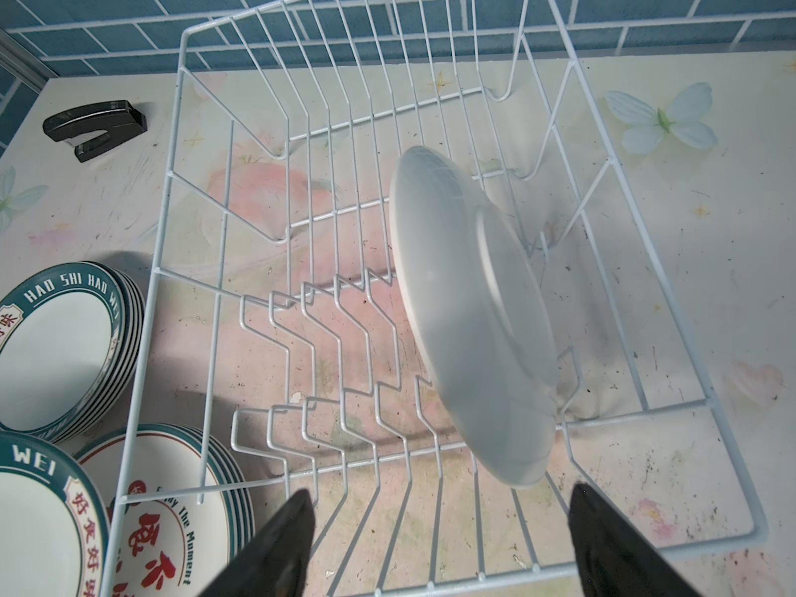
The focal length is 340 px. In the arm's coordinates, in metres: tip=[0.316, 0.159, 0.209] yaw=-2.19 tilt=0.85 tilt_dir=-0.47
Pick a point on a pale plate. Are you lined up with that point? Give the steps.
Pale plate: pixel (43, 494)
Where the gripper would land, going straight down: (474, 469)
Error right in the image ~ -0.290 m
Error up in the image ~ -0.012 m
Image right, in the arm's axes = (cos(yaw), sin(yaw)) = (cos(-2.19), sin(-2.19)) = (-0.580, -0.814)
Image up, in the arm's axes = (-sin(yaw), cos(yaw)) = (0.814, -0.580)
Move = error right * image right + error up * image up = -0.290 * (-0.580, -0.814) + (-0.012) * (0.814, -0.580) = (0.158, 0.243) m
Target = tip + move = (0.316, 0.159) + (0.158, 0.243) = (0.474, 0.402) m
Length of the move = sqrt(0.158**2 + 0.243**2) = 0.290 m
Lined up (within 0.02 m)? 0.290 >= 0.02, so no
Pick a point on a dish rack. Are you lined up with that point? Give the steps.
Dish rack: pixel (328, 461)
Where the gripper would land, going straight down: (474, 469)
Error right in the image ~ -0.128 m
Error up in the image ~ 0.005 m
Image right, in the arm's axes = (cos(yaw), sin(yaw)) = (cos(-2.19), sin(-2.19)) = (-0.580, -0.814)
Image up, in the arm's axes = (-sin(yaw), cos(yaw)) = (0.814, -0.580)
Move = error right * image right + error up * image up = -0.128 * (-0.580, -0.814) + 0.005 * (0.814, -0.580) = (0.078, 0.101) m
Target = tip + move = (0.316, 0.159) + (0.078, 0.101) = (0.394, 0.260) m
Length of the move = sqrt(0.078**2 + 0.101**2) = 0.128 m
Lined up (within 0.02 m)? 0.128 >= 0.02, so no
